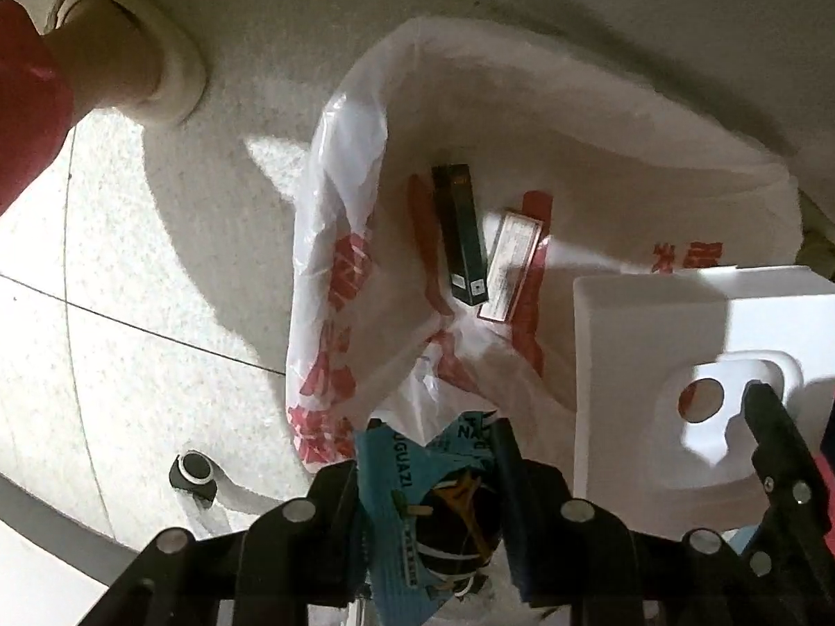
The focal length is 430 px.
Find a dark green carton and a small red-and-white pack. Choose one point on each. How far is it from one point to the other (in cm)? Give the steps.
Dark green carton: at (461, 236), depth ~ 33.8 cm
Small red-and-white pack: at (509, 267), depth ~ 36.3 cm
Offset across the image ~ 4.8 cm
Depth offset = 36.3 - 33.8 = 2.5 cm
Distance = sqrt(offset across the image**2 + depth offset**2) = sqrt(4.8**2 + 2.5**2) = 5.4 cm
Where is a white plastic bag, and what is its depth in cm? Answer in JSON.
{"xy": [346, 288], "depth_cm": 18.6}
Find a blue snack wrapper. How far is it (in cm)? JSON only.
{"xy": [395, 524], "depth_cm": 8.3}
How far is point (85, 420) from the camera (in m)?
0.44
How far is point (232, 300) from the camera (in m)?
0.39
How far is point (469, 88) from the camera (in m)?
0.15
